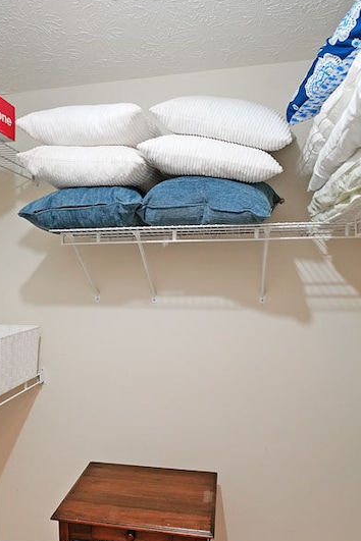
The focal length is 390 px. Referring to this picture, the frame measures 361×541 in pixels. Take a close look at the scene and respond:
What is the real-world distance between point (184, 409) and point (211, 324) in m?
0.41

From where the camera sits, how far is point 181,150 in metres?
1.40

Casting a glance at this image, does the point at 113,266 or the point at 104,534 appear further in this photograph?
the point at 113,266

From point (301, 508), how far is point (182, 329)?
37.1 inches

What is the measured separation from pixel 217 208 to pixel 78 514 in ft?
4.03

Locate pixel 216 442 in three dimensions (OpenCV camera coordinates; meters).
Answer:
(0.16, 0.79, 1.74)

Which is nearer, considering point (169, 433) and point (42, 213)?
point (42, 213)

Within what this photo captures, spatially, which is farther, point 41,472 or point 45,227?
point 41,472

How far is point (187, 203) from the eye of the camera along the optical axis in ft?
4.49

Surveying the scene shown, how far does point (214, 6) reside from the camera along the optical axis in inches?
52.8

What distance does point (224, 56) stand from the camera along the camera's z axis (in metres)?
1.64

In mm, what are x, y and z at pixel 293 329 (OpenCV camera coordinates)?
(479, 261, 1687)

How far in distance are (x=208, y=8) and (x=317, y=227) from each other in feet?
2.71

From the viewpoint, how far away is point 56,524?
1.87 m

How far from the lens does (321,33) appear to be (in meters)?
1.51

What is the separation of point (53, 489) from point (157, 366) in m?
0.84

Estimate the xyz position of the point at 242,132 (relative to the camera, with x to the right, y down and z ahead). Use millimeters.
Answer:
(206, -463, 1381)

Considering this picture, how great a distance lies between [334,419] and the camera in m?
1.66

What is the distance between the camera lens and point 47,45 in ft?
4.96

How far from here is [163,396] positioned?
1.77m

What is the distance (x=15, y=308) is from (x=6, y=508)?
1043 millimetres
